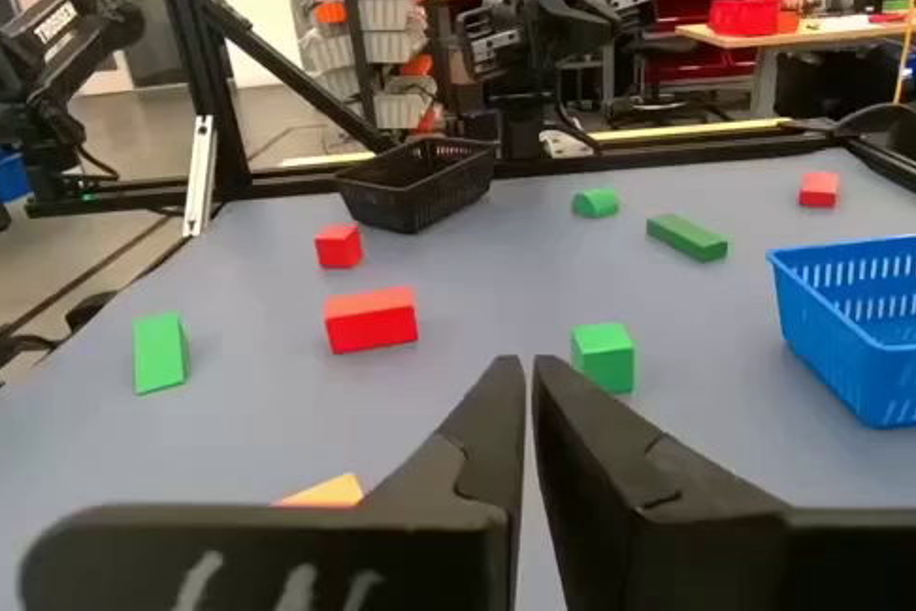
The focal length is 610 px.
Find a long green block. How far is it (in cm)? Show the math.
Location: (159, 340)
Opposite edges: (134, 353), (187, 353)
Apparent span = 187 - 134 = 53 px
Real span ≈ 3.6 cm
Depth = focal length · real span / apparent span = 610 · 3.6 / 53 = 41.4 cm
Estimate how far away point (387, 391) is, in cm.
36.5
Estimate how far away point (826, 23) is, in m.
2.230
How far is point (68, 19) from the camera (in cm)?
72.0
